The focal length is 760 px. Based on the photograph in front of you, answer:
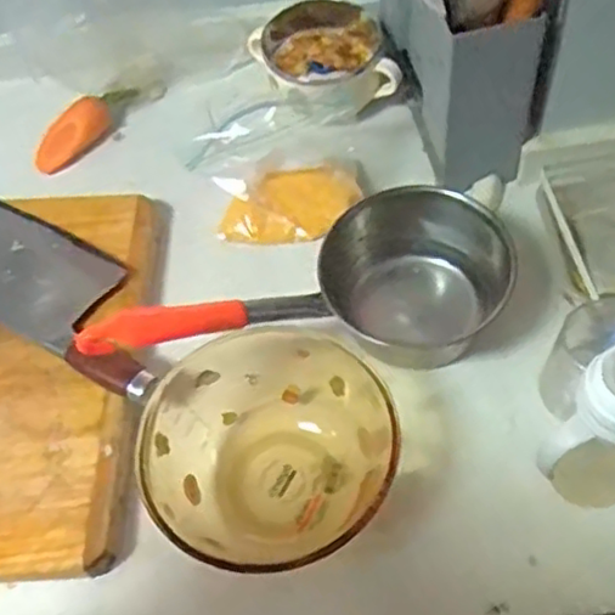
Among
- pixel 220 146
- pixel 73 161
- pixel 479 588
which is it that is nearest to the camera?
pixel 479 588

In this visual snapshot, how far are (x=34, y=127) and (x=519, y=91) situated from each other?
495 mm

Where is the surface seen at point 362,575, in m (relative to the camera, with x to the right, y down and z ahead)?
(0.041, 0.197, 0.547)

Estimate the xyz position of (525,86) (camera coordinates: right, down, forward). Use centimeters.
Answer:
(18.5, -18.6, 64.7)

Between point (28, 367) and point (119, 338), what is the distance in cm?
16.7

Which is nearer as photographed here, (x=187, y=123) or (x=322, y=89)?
(x=322, y=89)

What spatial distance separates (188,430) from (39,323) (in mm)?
171

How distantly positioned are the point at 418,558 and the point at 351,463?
0.088 meters

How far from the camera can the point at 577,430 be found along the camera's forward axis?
1.507 ft

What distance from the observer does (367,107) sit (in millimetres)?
770

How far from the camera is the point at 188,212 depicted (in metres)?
0.728

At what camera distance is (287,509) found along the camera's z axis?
1.891ft

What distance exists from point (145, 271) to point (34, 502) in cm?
22.6

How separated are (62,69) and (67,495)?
1.435ft

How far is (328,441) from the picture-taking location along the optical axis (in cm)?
59.9

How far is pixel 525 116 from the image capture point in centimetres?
67.2

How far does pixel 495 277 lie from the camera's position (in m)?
0.591

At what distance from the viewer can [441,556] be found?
550mm

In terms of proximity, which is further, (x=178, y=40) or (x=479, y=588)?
(x=178, y=40)

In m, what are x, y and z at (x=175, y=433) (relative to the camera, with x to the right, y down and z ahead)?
(-0.097, 0.094, 0.569)

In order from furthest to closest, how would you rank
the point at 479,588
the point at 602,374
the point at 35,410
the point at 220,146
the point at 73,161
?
the point at 73,161, the point at 220,146, the point at 35,410, the point at 479,588, the point at 602,374

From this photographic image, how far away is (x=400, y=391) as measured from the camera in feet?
1.994
